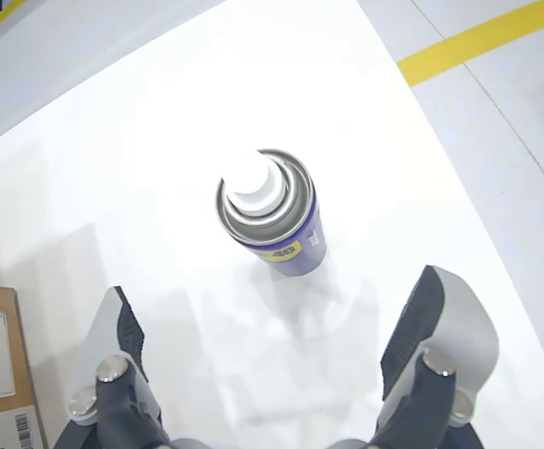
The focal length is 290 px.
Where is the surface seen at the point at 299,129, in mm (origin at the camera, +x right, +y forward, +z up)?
(21, 238, 73)

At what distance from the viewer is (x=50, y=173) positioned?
11.74 inches

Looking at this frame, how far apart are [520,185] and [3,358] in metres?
0.98

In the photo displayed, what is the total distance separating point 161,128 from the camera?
0.903 ft

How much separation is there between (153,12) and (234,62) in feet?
4.37

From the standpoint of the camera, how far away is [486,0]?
88.0cm

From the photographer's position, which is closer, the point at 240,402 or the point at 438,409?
the point at 438,409

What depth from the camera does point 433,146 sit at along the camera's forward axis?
0.678ft

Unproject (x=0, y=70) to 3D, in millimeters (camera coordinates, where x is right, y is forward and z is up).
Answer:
(-1350, 1472, 771)

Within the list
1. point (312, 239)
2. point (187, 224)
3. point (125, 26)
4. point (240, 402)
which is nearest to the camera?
point (312, 239)

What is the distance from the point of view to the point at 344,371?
181 mm

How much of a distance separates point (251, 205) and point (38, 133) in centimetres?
32.8

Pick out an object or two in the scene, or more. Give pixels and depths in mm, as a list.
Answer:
- counter (85,180): 283 mm
- spray can (274,222): 121 mm

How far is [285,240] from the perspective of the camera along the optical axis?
126 millimetres

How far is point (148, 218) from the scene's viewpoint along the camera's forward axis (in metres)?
0.25

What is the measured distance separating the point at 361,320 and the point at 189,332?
127 millimetres

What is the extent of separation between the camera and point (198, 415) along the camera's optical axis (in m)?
0.20
